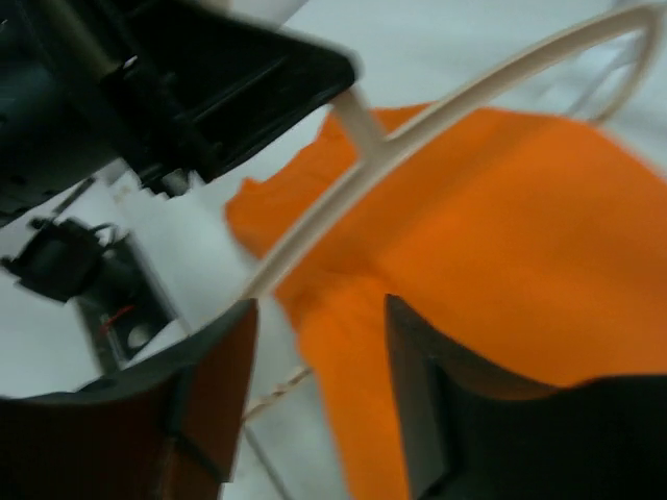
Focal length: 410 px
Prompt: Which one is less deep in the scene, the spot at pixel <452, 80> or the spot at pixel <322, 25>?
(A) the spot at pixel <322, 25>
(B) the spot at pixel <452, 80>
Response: B

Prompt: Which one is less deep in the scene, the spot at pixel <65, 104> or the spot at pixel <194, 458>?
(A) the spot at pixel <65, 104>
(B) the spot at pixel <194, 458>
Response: B

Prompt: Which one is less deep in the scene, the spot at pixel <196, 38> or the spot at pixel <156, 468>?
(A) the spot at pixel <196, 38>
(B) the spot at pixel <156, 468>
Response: B

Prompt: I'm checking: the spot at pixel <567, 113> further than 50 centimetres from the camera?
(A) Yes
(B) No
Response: B

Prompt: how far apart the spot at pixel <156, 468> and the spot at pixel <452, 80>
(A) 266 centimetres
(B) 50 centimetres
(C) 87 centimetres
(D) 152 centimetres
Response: B

